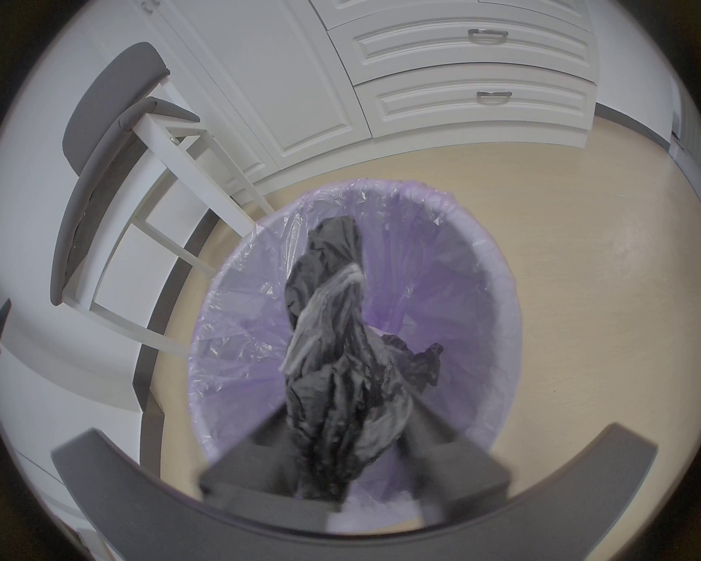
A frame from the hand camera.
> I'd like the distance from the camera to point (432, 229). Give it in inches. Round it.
4 inches
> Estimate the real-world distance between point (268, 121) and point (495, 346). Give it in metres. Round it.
0.81 metres
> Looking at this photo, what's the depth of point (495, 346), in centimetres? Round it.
6 centimetres
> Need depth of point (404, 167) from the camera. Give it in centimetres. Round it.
53 centimetres
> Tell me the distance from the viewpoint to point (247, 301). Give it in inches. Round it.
7 inches
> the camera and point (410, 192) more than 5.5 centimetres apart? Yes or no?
yes
